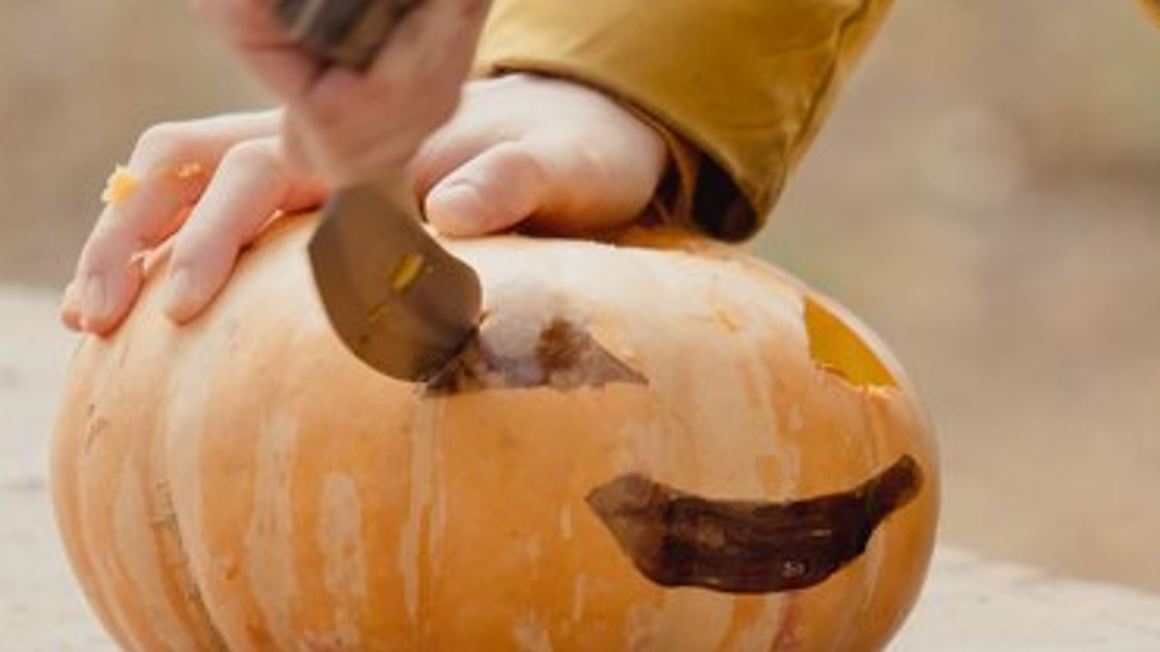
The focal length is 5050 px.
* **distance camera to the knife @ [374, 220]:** 1.316 m.
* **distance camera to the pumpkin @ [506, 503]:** 1.388 m.
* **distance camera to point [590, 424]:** 1.391 m.
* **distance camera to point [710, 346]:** 1.408 m.
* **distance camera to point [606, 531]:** 1.391 m.
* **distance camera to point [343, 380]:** 1.401 m.
